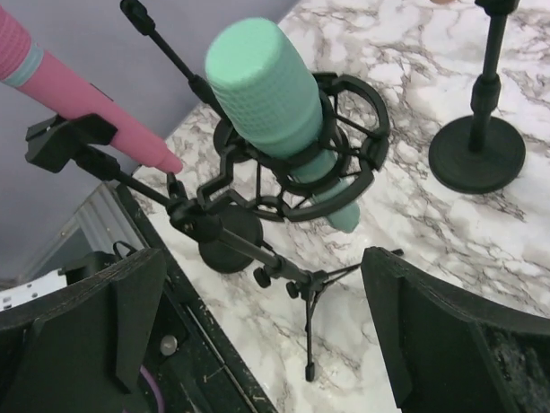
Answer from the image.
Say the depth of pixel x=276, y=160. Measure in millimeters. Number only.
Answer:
189
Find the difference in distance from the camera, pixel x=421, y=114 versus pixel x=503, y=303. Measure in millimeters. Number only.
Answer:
119
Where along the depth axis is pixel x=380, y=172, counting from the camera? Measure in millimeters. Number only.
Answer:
498
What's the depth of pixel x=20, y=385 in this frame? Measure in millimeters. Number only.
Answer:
65
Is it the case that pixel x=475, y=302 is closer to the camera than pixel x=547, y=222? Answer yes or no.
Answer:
yes
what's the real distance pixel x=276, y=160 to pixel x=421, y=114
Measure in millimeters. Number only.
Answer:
394
